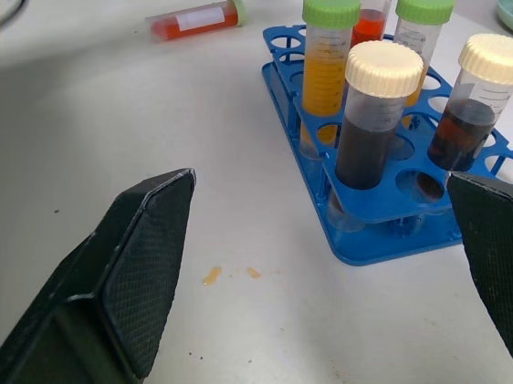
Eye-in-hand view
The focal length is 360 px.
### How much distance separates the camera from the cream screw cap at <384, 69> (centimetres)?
About 15.8 centimetres from the camera.

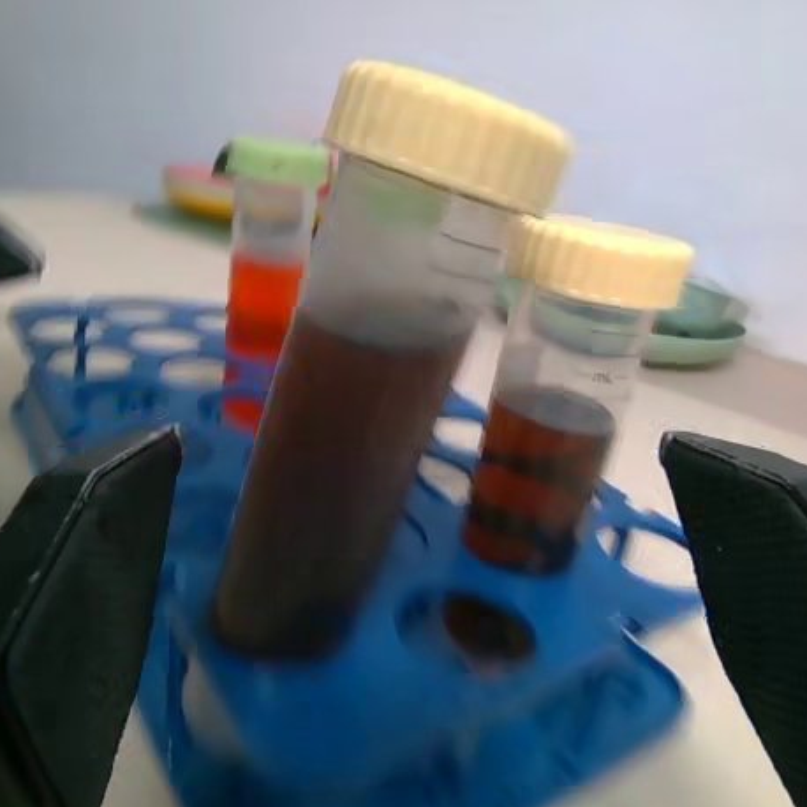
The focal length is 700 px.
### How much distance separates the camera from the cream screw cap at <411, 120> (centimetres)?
About 8.8 centimetres from the camera.

